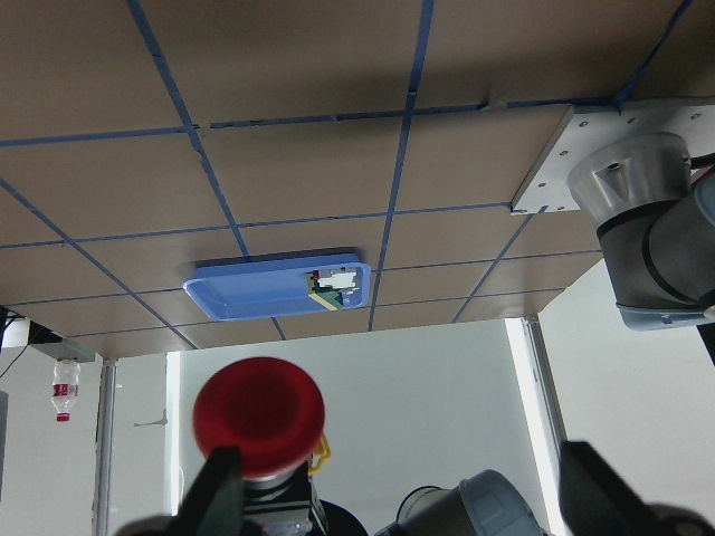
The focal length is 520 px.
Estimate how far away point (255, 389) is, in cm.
16.8
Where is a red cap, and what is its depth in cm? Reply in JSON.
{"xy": [259, 407], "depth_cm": 16.5}
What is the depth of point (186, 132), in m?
0.564
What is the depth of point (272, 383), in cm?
16.9
